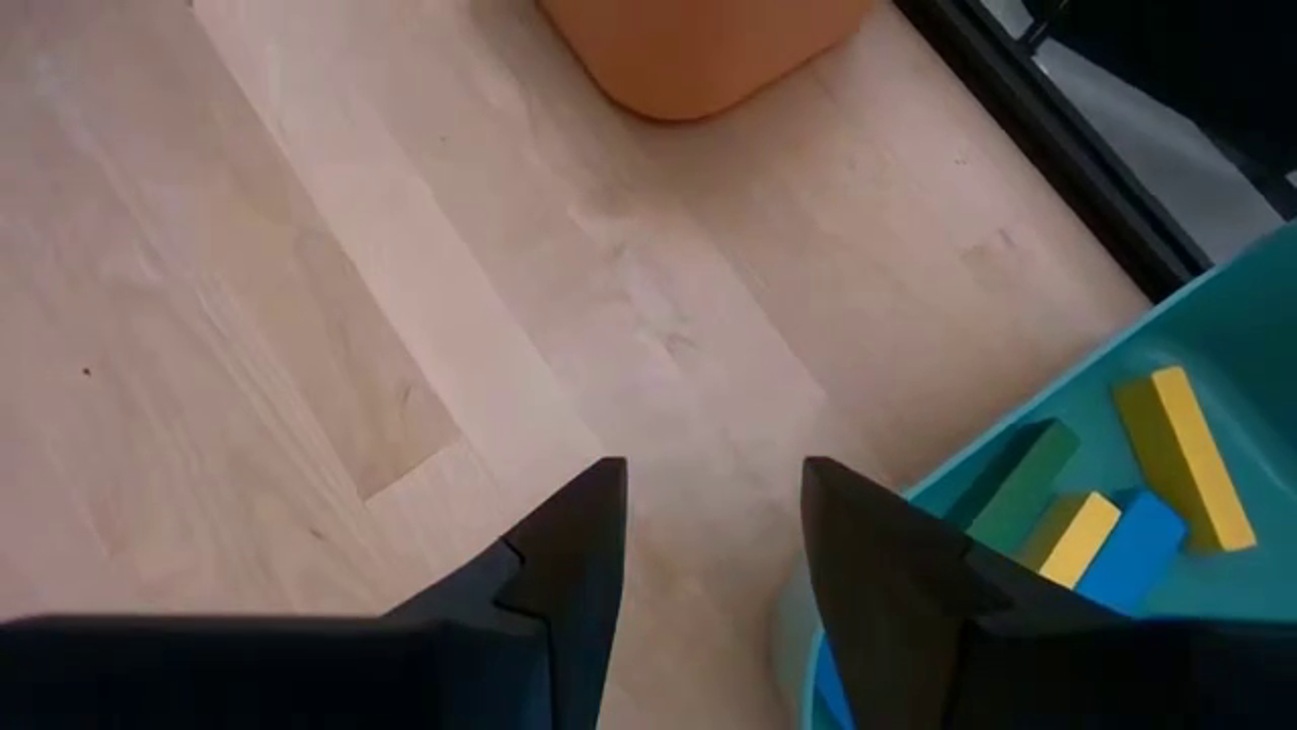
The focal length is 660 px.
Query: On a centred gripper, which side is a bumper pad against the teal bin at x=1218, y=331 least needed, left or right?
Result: left
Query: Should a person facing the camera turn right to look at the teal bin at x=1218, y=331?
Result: no
